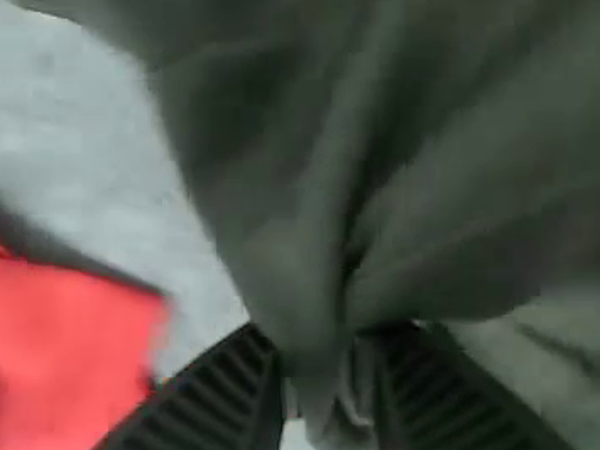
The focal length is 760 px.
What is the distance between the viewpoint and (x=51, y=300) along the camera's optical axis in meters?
0.209

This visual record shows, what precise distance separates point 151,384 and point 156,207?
0.053m

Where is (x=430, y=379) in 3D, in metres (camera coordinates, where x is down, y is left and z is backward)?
(0.022, -0.019, -0.109)

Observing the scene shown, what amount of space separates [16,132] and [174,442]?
13.7cm

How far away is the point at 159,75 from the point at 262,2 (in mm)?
29

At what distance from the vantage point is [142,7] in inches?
7.05

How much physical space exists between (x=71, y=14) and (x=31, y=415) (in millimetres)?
104

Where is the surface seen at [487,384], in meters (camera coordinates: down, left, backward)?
(0.022, -0.026, -0.106)

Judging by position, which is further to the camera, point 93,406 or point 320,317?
point 93,406

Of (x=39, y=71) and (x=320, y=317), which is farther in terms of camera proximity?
(x=39, y=71)

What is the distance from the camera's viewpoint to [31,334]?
0.209 metres

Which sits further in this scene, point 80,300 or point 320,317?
point 80,300

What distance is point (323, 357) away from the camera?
0.416ft

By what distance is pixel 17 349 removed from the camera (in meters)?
0.209

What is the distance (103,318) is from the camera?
212 millimetres

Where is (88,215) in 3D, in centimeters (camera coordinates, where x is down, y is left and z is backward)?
(-0.3, 5.7, -21.4)

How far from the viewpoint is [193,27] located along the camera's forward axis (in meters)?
0.178

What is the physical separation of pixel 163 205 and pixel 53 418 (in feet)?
0.208

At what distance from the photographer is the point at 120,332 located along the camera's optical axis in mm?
213

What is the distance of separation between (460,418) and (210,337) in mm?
126

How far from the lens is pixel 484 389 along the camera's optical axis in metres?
0.105
